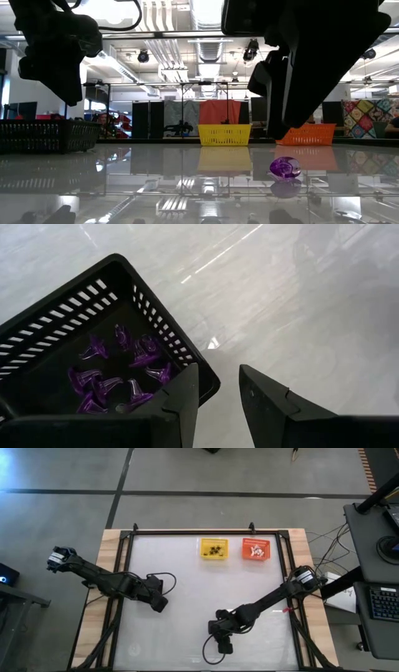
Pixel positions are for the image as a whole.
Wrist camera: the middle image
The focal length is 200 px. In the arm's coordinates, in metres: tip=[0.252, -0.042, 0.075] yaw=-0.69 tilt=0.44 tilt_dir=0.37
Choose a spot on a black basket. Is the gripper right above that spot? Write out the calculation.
Black basket: at (156, 317)
Where the gripper would land: (207, 367)
Error right in the image ≈ -0.034 m
Error up in the image ≈ 0.035 m
Image right, in the arm's axes = (cos(yaw), sin(yaw)) = (cos(-0.69), sin(-0.69)) = (0.771, -0.637)
Image up, in the arm's axes = (-sin(yaw), cos(yaw)) = (0.637, 0.771)
Move = error right × image right + error up × image up = -0.034 × (0.771, -0.637) + 0.035 × (0.637, 0.771) = (-0.004, 0.049) m
Target = tip + move = (0.252, -0.042) + (-0.004, 0.049) = (0.248, 0.007) m
Length of the move = √((-0.004)² + 0.049²) = 0.049 m
Lined up (within 0.02 m)? 0.049 ≥ 0.02, so no
